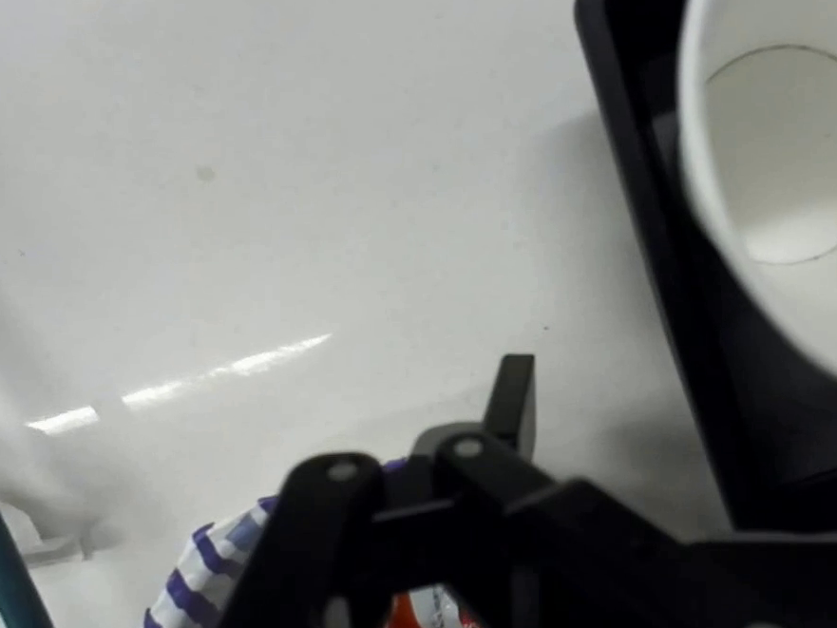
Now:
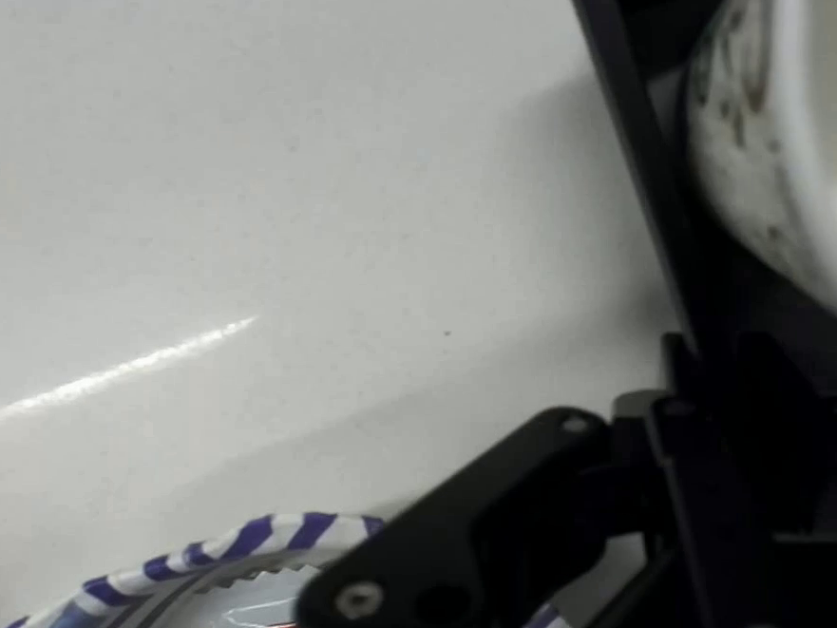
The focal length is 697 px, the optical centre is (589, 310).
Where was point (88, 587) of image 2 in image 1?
[261, 503]
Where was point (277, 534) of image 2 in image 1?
hidden
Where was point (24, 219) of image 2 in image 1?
[226, 214]
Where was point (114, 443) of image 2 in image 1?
[273, 399]
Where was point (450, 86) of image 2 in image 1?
[564, 122]
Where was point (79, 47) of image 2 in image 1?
[282, 83]
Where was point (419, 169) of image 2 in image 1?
[533, 188]
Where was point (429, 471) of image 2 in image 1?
hidden
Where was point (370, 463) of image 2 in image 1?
hidden
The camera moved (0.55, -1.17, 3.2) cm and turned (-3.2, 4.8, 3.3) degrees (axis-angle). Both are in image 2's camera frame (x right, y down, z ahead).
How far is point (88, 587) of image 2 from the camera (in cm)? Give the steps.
In image 1: (261, 503)
Lens distortion: small
Corrected for the turn = (261, 503) rotated by (3.2, -4.8, -3.3) degrees = (203, 490)
Shift in x = 203 - 88 = 115 px
Pixels from centre = 203 - 589 = -386 px
Depth = (focal length × move right - pixels from centre × move ahead) / shift = (697 × 0.55 - (-386) × 3.2) / 115 = (383.35 - (-1235.2)) / 115 = 1618.55 / 115 = 14.1 cm
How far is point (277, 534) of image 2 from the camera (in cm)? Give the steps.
In image 1: hidden, so can't triangulate
Estimated depth ≈ 14.5 cm
